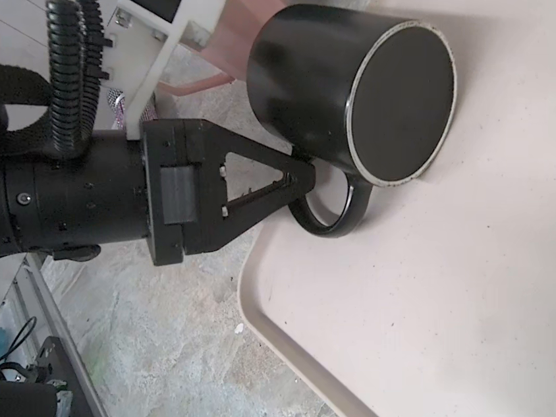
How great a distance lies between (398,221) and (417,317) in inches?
2.10

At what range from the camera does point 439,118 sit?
23.4 cm

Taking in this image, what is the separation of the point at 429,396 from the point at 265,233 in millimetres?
158

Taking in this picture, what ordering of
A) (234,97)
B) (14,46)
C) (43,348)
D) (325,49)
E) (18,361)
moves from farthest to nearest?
(14,46) → (18,361) → (43,348) → (234,97) → (325,49)

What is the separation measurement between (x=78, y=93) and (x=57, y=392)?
1.124 feet

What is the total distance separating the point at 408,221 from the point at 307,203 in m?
0.071

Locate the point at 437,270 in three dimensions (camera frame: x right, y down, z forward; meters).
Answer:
(0.084, 0.031, 0.220)

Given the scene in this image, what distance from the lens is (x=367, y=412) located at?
0.223 meters

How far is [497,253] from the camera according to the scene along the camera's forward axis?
199 mm

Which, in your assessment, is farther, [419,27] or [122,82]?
[122,82]

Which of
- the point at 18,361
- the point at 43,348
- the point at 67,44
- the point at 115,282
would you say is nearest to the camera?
the point at 67,44

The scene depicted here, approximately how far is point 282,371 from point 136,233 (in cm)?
11.8

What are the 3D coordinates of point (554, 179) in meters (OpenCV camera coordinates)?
(0.130, -0.012, 0.189)

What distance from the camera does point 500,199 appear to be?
20.6 cm

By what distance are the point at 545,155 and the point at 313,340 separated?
0.162m

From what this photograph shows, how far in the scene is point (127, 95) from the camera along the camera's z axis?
0.240m

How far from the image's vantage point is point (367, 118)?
210 mm

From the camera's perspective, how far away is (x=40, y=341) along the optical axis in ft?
1.877

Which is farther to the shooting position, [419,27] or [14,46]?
[14,46]

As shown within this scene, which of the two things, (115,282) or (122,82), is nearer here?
(122,82)

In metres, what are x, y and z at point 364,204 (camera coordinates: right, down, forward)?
(0.051, -0.001, 0.253)

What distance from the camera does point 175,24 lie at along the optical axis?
0.785ft

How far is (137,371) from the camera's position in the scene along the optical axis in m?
0.404
